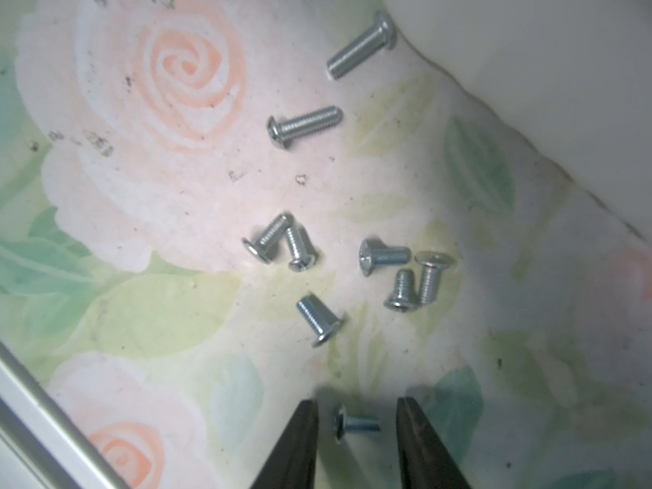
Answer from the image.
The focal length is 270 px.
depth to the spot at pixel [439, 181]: 94 mm
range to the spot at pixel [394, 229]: 96 mm
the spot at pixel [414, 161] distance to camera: 95 mm
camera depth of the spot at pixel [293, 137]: 96 mm
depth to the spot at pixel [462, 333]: 95 mm
